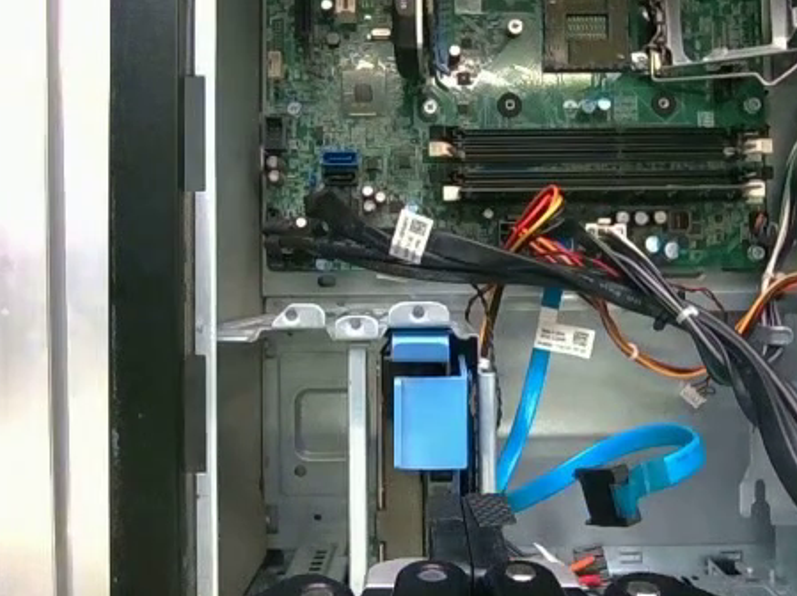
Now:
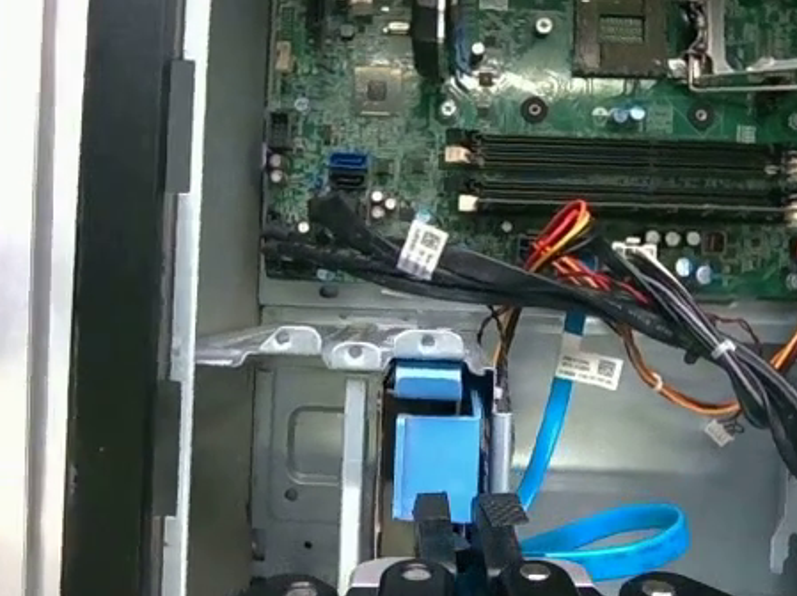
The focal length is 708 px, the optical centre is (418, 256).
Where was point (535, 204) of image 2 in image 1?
[513, 192]
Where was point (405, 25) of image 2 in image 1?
[387, 31]
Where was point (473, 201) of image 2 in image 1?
[456, 191]
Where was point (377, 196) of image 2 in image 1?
[367, 190]
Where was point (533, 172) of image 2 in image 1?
[511, 163]
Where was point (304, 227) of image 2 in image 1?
[301, 222]
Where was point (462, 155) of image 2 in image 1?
[444, 149]
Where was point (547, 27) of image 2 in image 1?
[518, 28]
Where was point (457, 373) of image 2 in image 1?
[444, 338]
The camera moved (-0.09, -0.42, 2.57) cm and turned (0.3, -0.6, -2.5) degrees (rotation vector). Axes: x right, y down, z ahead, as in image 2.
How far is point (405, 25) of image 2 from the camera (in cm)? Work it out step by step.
Match in image 1: (387, 31)
Lens distortion: small
Corrected for the turn = (387, 31) rotated by (-0.3, 0.6, 2.5) degrees = (404, 34)
Shift in y = 34 − 25 = 9 px, too small to triangulate
Depth by eye ≈ 31.6 cm
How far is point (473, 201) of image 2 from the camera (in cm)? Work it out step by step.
Match in image 1: (456, 191)
Lens distortion: small
Corrected for the turn = (456, 191) rotated by (-0.3, 0.6, 2.5) degrees = (466, 197)
Shift in x = 466 − 473 = -7 px, too small to triangulate
Depth by eye ≈ 29.4 cm
